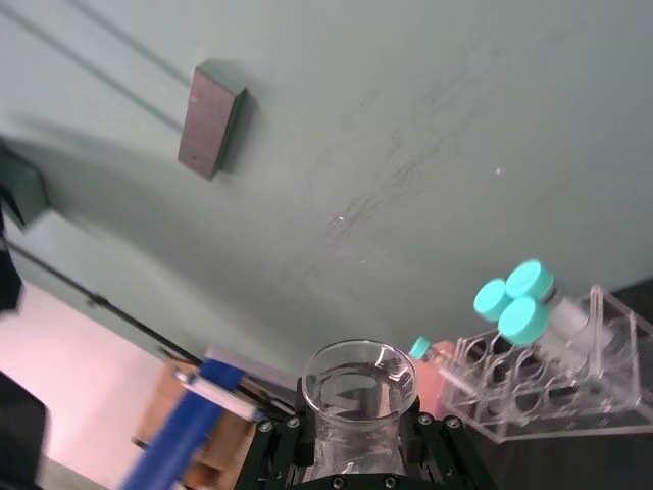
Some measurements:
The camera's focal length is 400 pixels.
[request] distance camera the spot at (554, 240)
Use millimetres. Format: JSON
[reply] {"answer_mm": 518}
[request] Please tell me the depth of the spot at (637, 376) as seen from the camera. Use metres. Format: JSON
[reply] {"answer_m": 0.324}
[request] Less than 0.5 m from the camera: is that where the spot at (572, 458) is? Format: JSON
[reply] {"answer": true}
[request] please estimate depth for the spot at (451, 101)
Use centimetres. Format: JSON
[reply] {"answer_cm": 44.8}
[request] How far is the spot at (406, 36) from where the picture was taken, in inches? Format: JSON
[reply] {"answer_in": 16.4}
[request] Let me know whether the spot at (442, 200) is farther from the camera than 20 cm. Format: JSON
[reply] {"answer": true}
